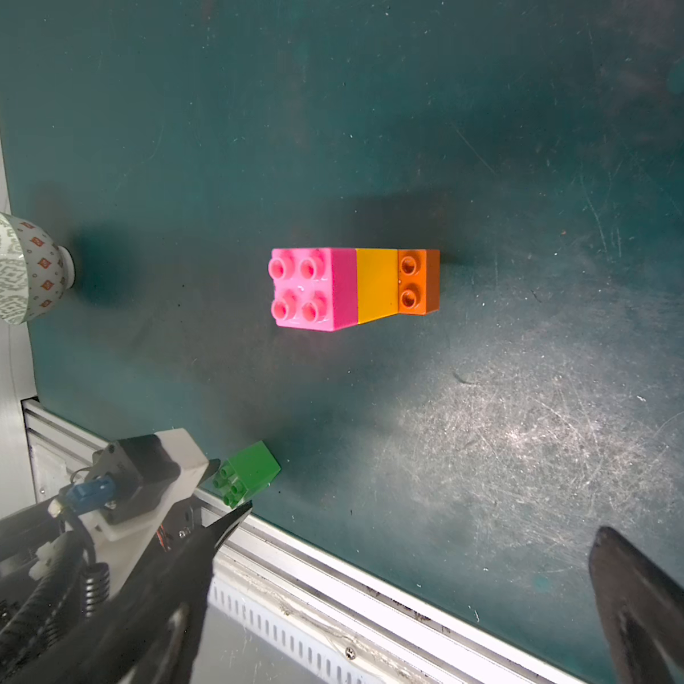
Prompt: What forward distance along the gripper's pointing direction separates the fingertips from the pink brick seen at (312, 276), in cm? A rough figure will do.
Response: 9cm

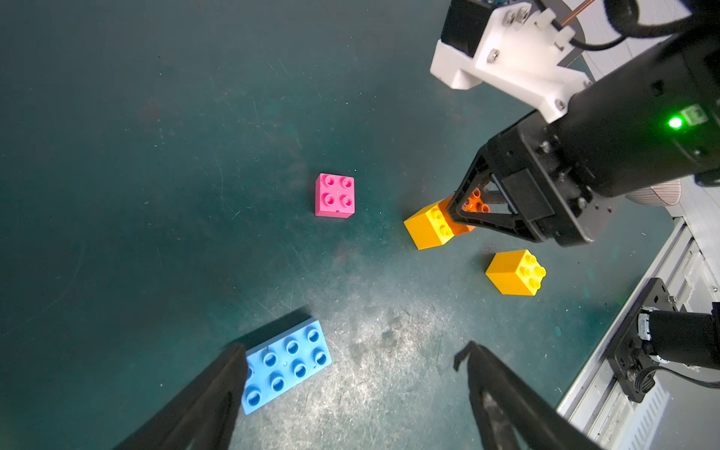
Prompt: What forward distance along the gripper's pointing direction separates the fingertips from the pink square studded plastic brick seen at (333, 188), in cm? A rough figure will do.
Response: 14cm

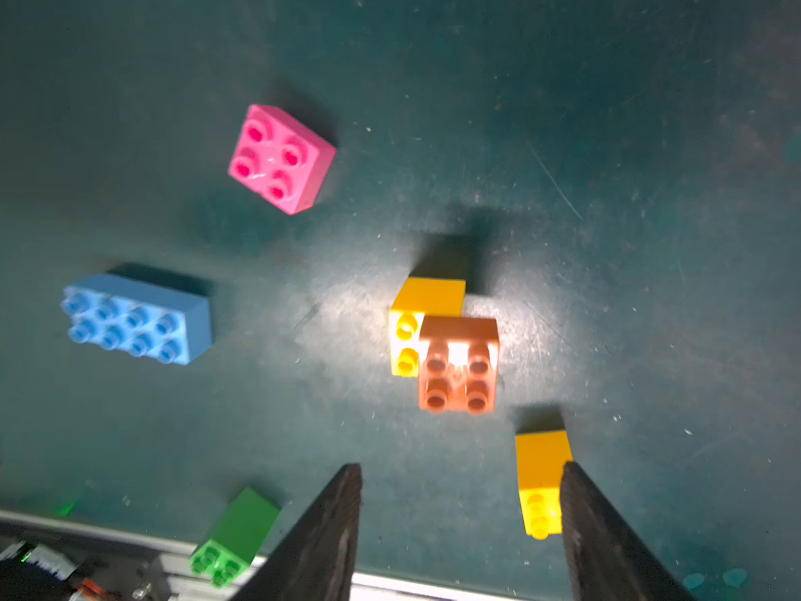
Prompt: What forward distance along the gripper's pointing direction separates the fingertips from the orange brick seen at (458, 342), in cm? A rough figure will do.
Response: 5cm

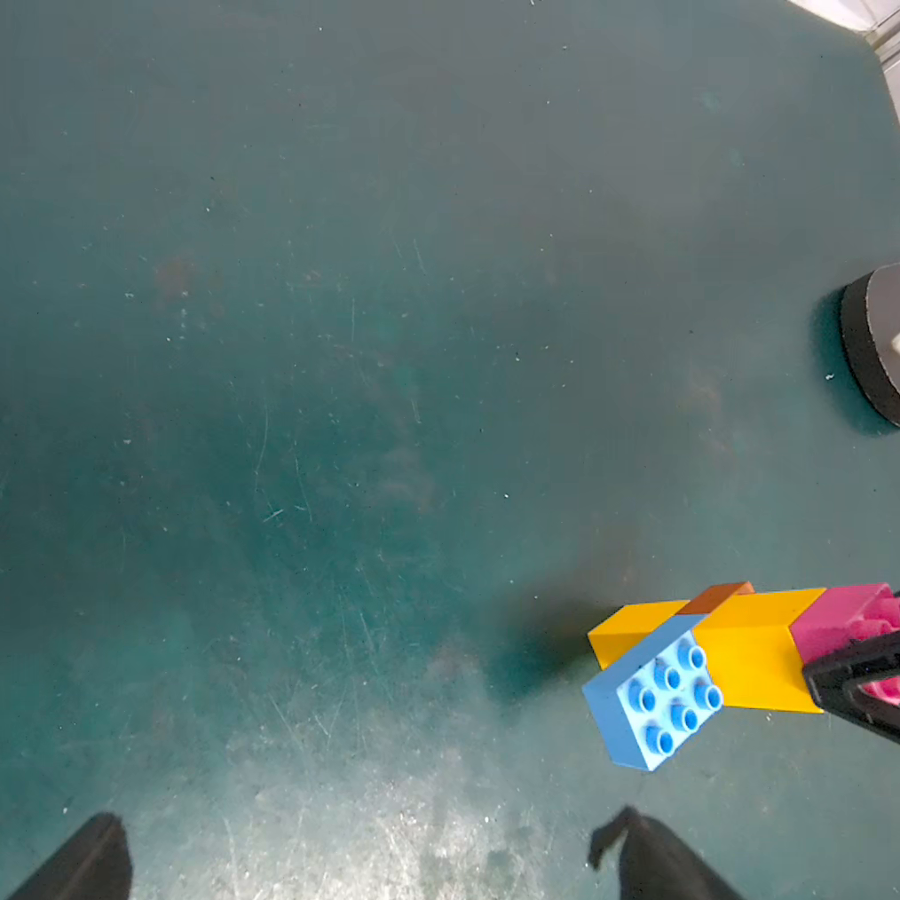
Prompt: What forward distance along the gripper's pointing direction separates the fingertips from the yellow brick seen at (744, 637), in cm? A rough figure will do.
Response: 11cm

